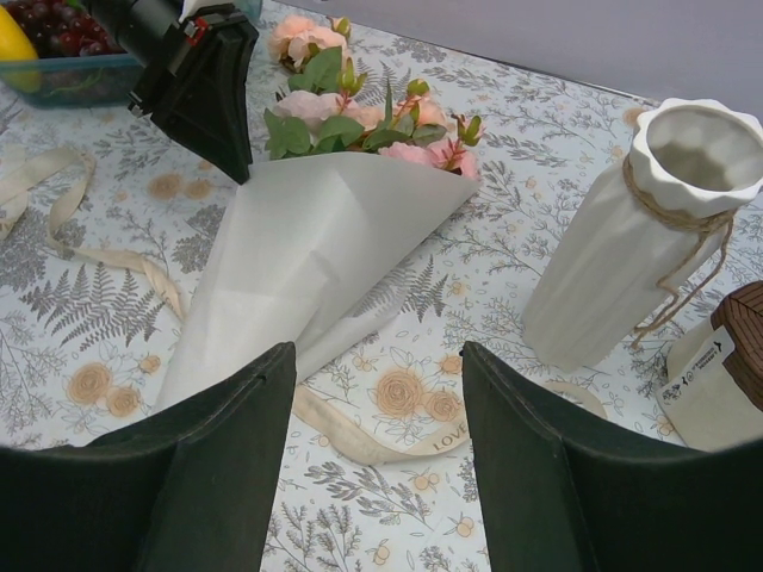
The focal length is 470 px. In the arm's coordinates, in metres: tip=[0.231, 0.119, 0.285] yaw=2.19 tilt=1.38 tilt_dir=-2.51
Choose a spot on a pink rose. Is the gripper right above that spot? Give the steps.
Pink rose: pixel (314, 107)
Spot straight below the gripper: (396, 474)
Offset right in the image ≈ -0.081 m
Offset up in the image ≈ 0.349 m
Image right, in the arm's axes = (cos(yaw), sin(yaw)) = (cos(2.19), sin(2.19)) = (-0.580, 0.814)
Image up, in the arm's axes = (-sin(yaw), cos(yaw)) = (-0.814, -0.580)
Move = offset right · image right + offset up · image up = -0.081 · (-0.580, 0.814) + 0.349 · (-0.814, -0.580) = (-0.237, -0.268) m
Target = tip + move = (0.231, 0.119) + (-0.237, -0.268) = (-0.006, -0.149) m
Length of the move = √((-0.237)² + (-0.268)²) = 0.358 m
Lined up (within 0.02 m)? 0.358 ≥ 0.02, so no
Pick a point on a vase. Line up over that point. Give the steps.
Vase: pixel (693, 163)
Spot straight below the gripper: (396, 474)
Offset right in the image ≈ 0.176 m
Offset up in the image ≈ 0.138 m
Image right, in the arm's axes = (cos(yaw), sin(yaw)) = (cos(2.19), sin(2.19)) = (-0.580, 0.814)
Image up, in the arm's axes = (-sin(yaw), cos(yaw)) = (-0.814, -0.580)
Move = offset right · image right + offset up · image up = 0.176 · (-0.580, 0.814) + 0.138 · (-0.814, -0.580) = (-0.214, 0.063) m
Target = tip + move = (0.231, 0.119) + (-0.214, 0.063) = (0.017, 0.182) m
Length of the move = √((-0.214)² + 0.063²) = 0.223 m
Already lined up (within 0.02 m)? 0.223 ≥ 0.02, so no
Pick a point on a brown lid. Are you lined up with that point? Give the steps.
Brown lid: pixel (740, 310)
Spot straight below the gripper: (396, 474)
Offset right in the image ≈ 0.248 m
Offset up in the image ≈ 0.093 m
Image right, in the arm's axes = (cos(yaw), sin(yaw)) = (cos(2.19), sin(2.19)) = (-0.580, 0.814)
Image up, in the arm's axes = (-sin(yaw), cos(yaw)) = (-0.814, -0.580)
Move = offset right · image right + offset up · image up = 0.248 · (-0.580, 0.814) + 0.093 · (-0.814, -0.580) = (-0.220, 0.148) m
Target = tip + move = (0.231, 0.119) + (-0.220, 0.148) = (0.011, 0.267) m
Length of the move = √((-0.220)² + 0.148²) = 0.265 m
Lined up (within 0.02 m)? 0.265 ≥ 0.02, so no
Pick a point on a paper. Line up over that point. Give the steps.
Paper: pixel (316, 227)
Spot straight below the gripper: (396, 474)
Offset right in the image ≈ -0.063 m
Offset up in the image ≈ 0.181 m
Image right, in the arm's axes = (cos(yaw), sin(yaw)) = (cos(2.19), sin(2.19)) = (-0.580, 0.814)
Image up, in the arm's axes = (-sin(yaw), cos(yaw)) = (-0.814, -0.580)
Move = offset right · image right + offset up · image up = -0.063 · (-0.580, 0.814) + 0.181 · (-0.814, -0.580) = (-0.111, -0.156) m
Target = tip + move = (0.231, 0.119) + (-0.111, -0.156) = (0.120, -0.037) m
Length of the move = √((-0.111)² + (-0.156)²) = 0.191 m
Already lined up (within 0.02 m)? 0.191 ≥ 0.02, so no
